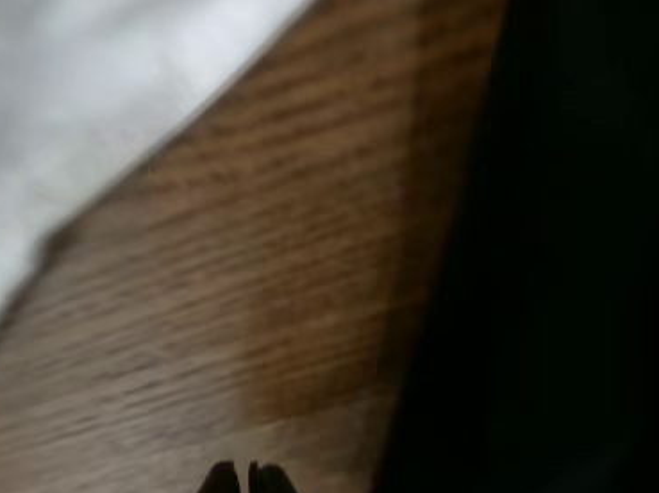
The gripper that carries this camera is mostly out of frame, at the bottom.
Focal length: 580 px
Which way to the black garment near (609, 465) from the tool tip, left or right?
right
